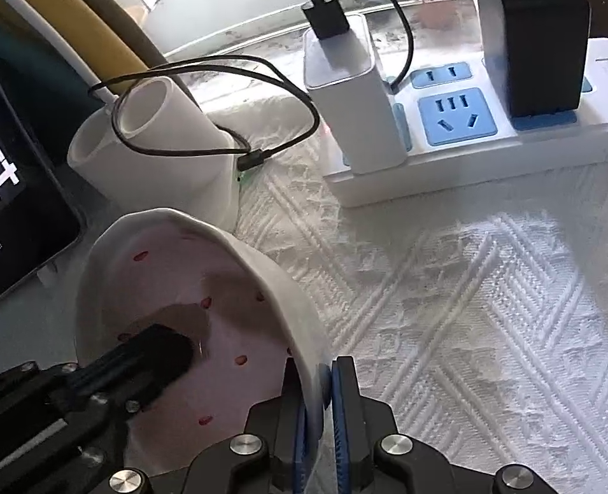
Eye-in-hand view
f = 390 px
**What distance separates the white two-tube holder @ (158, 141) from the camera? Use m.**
0.19m

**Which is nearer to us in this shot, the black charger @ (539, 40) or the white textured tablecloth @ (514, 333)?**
the black charger

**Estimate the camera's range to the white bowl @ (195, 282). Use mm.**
150mm

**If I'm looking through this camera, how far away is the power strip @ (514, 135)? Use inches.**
6in

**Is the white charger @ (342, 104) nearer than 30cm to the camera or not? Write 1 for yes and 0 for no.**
1

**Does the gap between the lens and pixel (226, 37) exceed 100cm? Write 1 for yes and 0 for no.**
1

